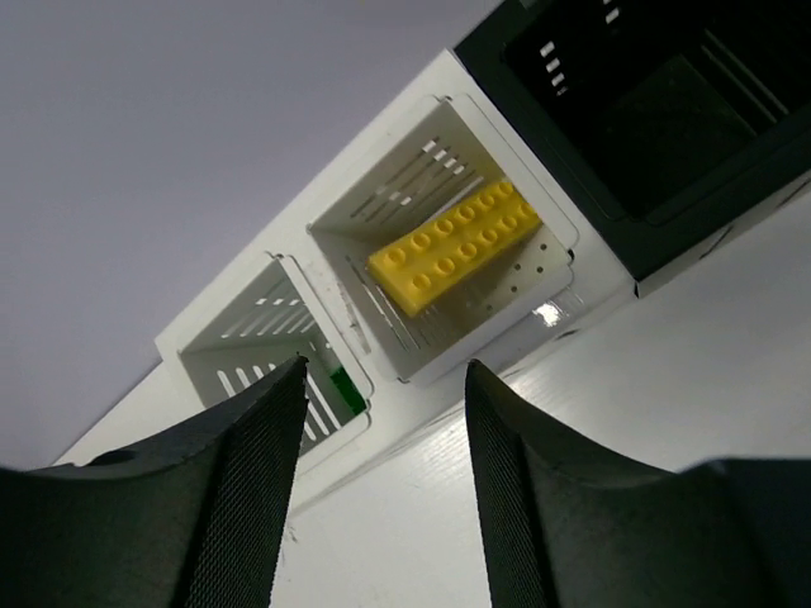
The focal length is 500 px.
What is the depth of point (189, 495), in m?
0.071
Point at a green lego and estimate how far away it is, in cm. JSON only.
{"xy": [340, 386], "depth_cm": 31.9}
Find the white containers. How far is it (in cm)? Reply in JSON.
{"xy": [351, 270], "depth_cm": 20.9}
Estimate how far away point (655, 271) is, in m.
0.150
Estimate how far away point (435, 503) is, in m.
0.316
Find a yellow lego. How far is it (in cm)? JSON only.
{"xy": [454, 247], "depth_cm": 23.0}
